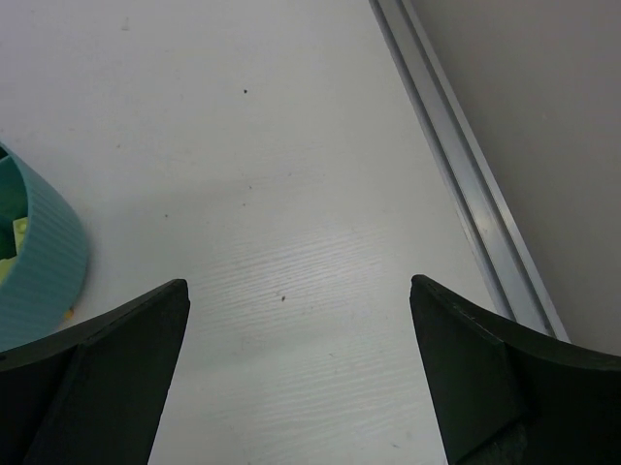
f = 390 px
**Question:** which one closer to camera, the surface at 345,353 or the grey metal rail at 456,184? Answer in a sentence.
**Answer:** The closer one is the surface at 345,353.

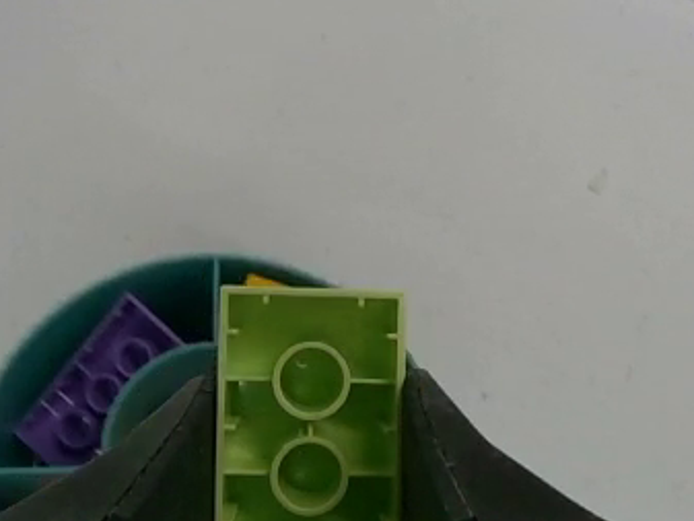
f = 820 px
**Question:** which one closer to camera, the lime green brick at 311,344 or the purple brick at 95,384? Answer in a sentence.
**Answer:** The closer one is the lime green brick.

